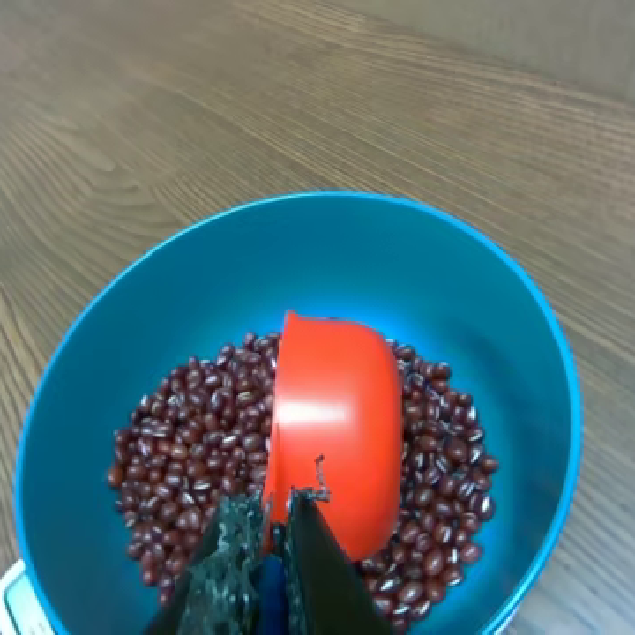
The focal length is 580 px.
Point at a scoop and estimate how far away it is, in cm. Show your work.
Pixel: (336, 411)
Opposite edges: (271, 431), (401, 444)
Size in pixels = √((401 - 271)² + (444 - 431)²) = 131 px
Actual size ≈ 3.0 cm
Distance = focal length × actual size / size in pixels = 580 × 3.0 / 131 = 13.3 cm
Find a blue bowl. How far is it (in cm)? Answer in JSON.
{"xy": [355, 256], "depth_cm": 22.5}
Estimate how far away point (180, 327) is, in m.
0.24
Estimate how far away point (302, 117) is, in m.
0.43
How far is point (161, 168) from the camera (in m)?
0.43
